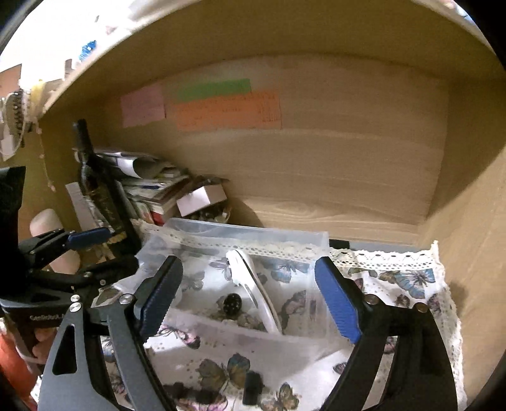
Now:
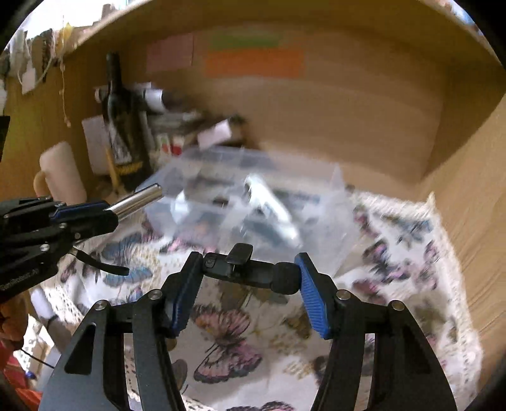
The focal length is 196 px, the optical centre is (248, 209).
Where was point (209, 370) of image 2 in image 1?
out of view
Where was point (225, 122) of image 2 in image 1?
[202, 188]
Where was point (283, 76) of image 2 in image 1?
[261, 125]
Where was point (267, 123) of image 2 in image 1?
[249, 180]
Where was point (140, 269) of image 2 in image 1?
hidden
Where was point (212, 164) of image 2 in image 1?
[193, 234]
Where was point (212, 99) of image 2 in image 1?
[189, 156]
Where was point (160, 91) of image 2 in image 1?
[130, 158]
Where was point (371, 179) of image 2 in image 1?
[369, 228]
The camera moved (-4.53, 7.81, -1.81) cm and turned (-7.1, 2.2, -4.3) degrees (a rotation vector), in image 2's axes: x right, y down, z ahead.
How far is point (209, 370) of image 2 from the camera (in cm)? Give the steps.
Match in image 1: out of view, so can't triangulate
Estimated depth ≈ 12.9 cm
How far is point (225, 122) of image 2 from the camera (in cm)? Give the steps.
Match in image 1: (202, 188)
Lens distortion: too large to triangulate
Estimated depth ≈ 33.7 cm
